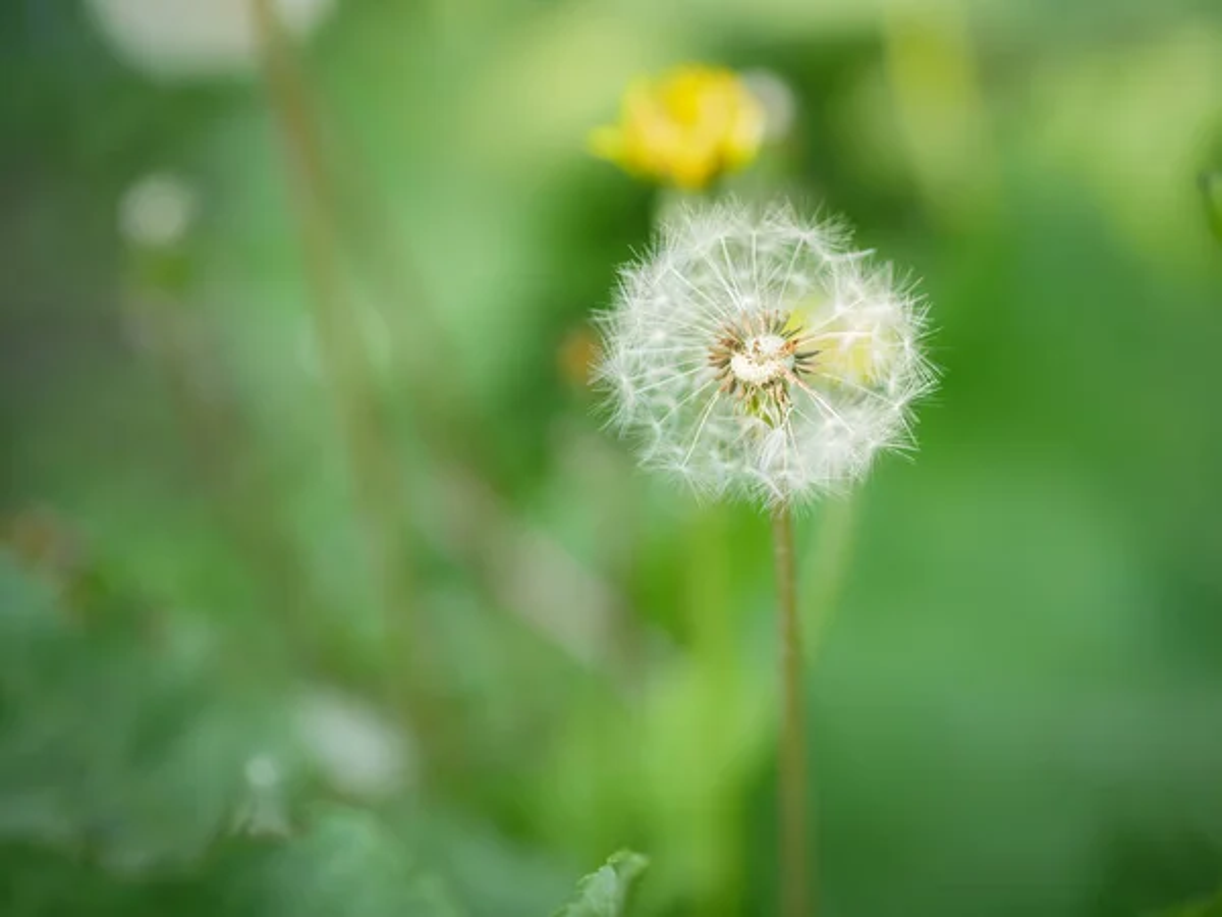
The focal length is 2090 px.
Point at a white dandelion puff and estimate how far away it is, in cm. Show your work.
Pixel: (762, 355)
Edge pixels: (603, 318), (925, 392)
Size in pixels = sqrt((925 - 603)^2 + (392 - 318)^2) = 330 px
True size: about 4.8 cm
Distance = focal length * true size / size in pixels = 2090 * 4.8 / 330 = 30.4 cm
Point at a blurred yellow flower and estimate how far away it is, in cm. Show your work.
Pixel: (685, 127)
Edge pixels: (591, 145), (762, 111)
Size in pixels = sqrt((762 - 591)^2 + (145 - 111)^2) = 174 px
True size: about 3.1 cm
Distance = focal length * true size / size in pixels = 2090 * 3.1 / 174 = 37.2 cm
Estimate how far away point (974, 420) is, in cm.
47.6
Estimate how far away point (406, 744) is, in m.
0.446
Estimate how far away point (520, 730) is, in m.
0.475
